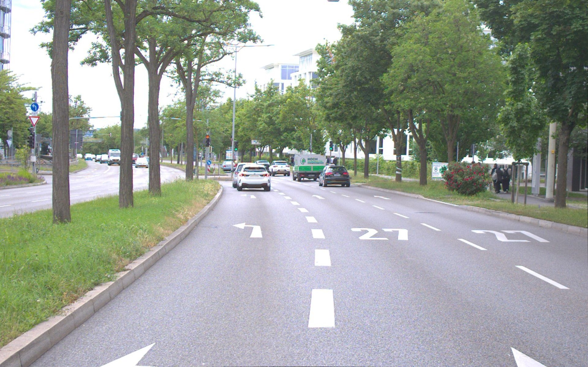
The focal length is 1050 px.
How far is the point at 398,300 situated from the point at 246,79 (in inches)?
1827

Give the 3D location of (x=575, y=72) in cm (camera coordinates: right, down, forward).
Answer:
(890, -337, 3294)

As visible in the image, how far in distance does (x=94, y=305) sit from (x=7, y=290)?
3.87ft

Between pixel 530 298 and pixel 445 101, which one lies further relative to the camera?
pixel 445 101

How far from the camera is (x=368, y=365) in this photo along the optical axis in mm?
7899

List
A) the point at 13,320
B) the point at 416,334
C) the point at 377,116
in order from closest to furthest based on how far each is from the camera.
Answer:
the point at 13,320
the point at 416,334
the point at 377,116

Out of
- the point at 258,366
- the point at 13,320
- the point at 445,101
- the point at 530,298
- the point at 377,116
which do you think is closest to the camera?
the point at 258,366

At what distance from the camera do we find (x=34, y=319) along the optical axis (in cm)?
854

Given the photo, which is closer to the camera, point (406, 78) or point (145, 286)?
point (145, 286)

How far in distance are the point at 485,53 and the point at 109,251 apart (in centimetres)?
3825

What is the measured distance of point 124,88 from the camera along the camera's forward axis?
27.8 metres

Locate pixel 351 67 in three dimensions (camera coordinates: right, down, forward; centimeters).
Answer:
(387, -733, 6879)

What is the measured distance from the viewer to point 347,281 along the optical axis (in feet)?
44.8

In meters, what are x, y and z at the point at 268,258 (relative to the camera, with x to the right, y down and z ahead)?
(-0.38, 1.25, 16.77)

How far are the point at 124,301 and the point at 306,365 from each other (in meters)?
4.07

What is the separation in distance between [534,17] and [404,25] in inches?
1209

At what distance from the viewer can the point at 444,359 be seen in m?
8.18

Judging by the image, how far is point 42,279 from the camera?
10352mm

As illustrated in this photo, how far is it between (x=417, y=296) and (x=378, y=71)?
45.5m

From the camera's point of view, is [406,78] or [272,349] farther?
[406,78]

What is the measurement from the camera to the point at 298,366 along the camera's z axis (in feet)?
25.3

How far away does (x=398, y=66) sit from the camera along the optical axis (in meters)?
58.8

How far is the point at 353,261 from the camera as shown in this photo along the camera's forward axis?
54.0 ft
